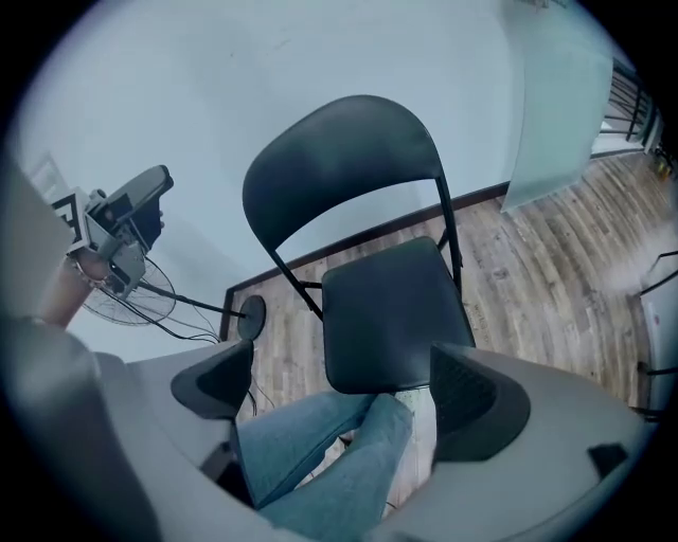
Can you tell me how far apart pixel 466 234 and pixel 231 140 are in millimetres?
1182

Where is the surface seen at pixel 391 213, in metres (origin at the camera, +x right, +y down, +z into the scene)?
(0.290, -0.310, 0.843)

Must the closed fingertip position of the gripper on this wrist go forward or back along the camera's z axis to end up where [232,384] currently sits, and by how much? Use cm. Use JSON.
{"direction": "back", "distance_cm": 5.1}

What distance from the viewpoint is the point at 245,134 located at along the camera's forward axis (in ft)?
1.375

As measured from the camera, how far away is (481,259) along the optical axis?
0.662 metres

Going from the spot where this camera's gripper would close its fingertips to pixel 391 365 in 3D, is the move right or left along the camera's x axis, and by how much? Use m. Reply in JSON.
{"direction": "right", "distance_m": 0.135}

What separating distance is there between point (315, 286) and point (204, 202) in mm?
706

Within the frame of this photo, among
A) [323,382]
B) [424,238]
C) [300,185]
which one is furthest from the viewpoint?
[323,382]

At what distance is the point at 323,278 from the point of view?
1.879 feet

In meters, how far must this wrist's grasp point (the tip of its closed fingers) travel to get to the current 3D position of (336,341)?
0.374

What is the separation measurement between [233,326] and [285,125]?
1689mm

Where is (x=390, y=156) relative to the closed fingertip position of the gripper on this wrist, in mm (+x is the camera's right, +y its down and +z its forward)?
(100, -259, 144)

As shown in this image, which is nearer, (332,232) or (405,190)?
(405,190)

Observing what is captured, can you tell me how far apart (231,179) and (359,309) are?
733mm

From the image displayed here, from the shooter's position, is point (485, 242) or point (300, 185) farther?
point (485, 242)

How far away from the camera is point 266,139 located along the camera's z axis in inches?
17.71

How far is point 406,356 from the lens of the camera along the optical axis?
0.342m

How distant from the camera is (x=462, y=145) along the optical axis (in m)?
0.484

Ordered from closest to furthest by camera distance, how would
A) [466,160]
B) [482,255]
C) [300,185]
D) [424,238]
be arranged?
[300,185] → [424,238] → [466,160] → [482,255]

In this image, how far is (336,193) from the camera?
1.041 feet

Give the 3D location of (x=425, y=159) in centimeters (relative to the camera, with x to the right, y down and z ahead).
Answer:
(15.8, -20.1, 23.9)

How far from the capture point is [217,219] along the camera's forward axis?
0.731 meters

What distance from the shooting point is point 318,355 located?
2.914ft

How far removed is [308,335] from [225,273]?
94.3 cm

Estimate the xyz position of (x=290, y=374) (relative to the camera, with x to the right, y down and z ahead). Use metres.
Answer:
(-0.317, 0.691, 0.913)

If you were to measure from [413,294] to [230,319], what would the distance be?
5.809 ft

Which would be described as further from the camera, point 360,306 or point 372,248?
point 372,248
